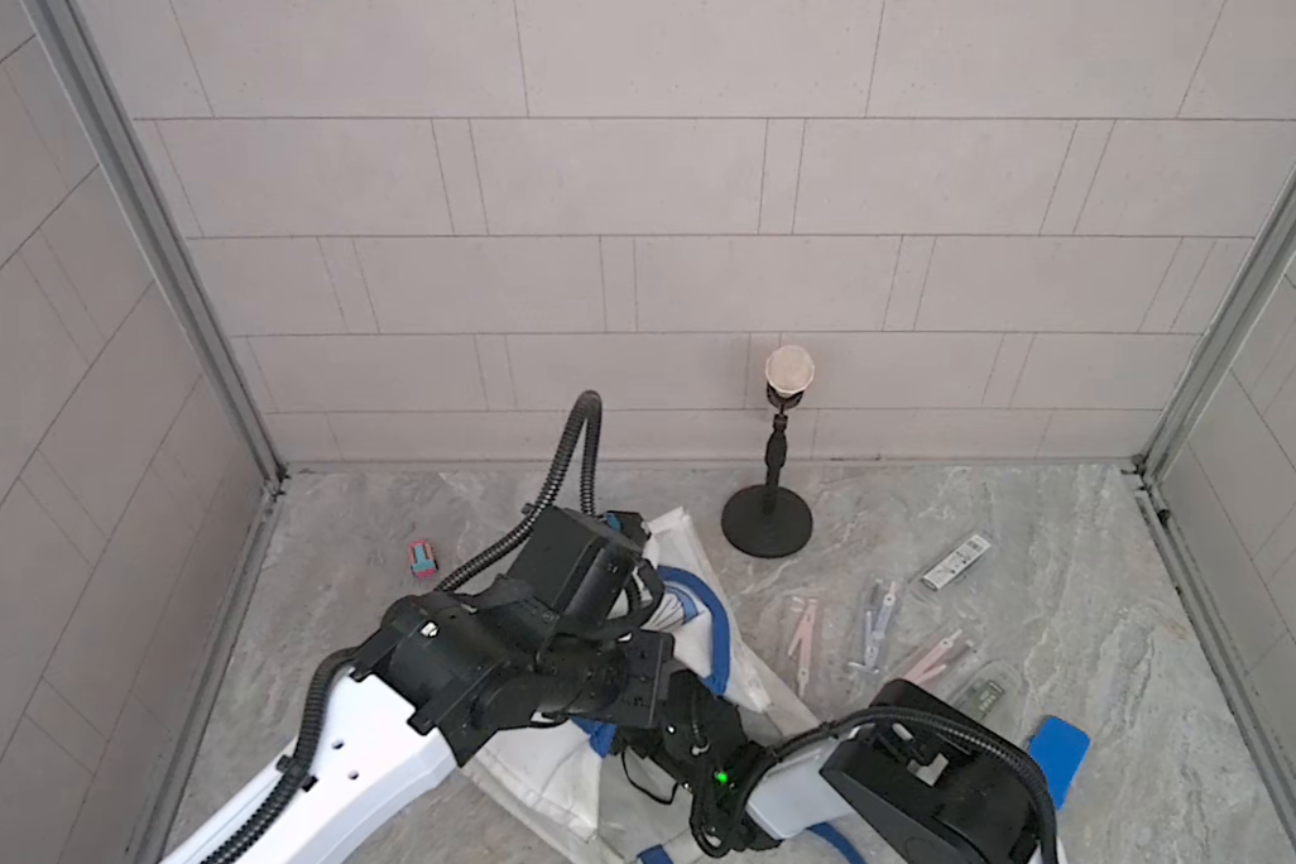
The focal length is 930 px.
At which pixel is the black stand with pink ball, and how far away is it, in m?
(771, 518), 1.152 m
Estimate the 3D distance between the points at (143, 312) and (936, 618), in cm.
91.4
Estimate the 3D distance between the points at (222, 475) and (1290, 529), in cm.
122.8
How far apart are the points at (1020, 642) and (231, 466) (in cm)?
96.9
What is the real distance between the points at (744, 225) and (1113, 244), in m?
0.406
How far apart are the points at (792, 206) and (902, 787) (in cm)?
64.9
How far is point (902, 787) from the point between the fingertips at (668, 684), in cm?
20.4
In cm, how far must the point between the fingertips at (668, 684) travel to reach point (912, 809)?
21.6
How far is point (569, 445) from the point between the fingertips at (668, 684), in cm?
25.1
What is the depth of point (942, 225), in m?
1.008
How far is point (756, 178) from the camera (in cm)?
96.6
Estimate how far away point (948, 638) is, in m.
1.045
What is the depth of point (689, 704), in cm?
78.1
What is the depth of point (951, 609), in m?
1.084
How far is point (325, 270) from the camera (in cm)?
104.0
